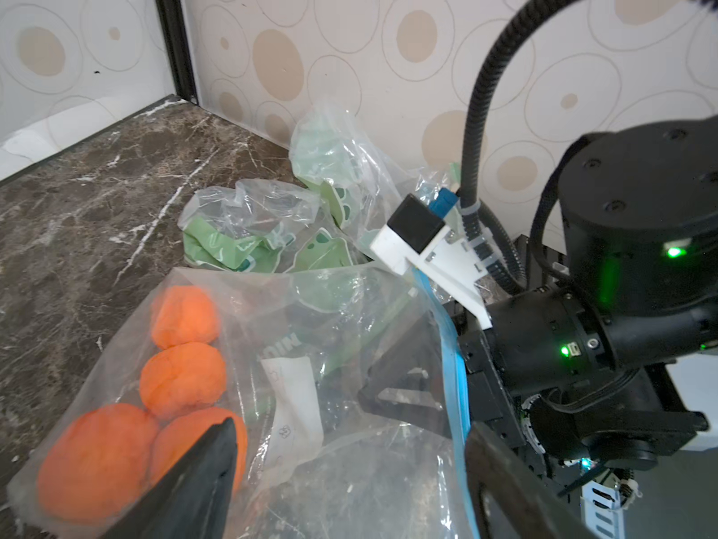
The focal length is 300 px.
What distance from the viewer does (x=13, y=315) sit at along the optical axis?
0.30 meters

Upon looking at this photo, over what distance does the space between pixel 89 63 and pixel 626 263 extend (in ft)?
2.33

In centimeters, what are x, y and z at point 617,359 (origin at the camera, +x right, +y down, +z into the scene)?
(13.7, 4.4, 16.6)

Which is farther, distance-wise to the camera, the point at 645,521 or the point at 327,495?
the point at 645,521

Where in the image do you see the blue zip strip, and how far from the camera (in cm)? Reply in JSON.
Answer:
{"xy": [450, 373], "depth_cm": 17.9}

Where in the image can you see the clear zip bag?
(363, 481)

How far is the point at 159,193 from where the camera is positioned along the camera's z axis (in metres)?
0.44

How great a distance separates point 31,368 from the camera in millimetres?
284

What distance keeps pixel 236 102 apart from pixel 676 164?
68.6cm

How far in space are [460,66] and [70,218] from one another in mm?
569

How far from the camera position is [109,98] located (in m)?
0.51

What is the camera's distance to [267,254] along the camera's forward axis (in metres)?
0.39

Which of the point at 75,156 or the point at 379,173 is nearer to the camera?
the point at 379,173

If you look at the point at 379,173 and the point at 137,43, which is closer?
the point at 379,173

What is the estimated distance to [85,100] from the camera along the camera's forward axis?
48.0 cm

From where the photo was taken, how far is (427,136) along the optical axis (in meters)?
0.52

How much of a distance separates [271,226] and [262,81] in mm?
343

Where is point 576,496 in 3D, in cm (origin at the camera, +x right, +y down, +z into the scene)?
(23.1, 22.6, 33.2)

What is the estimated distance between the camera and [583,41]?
0.38 metres
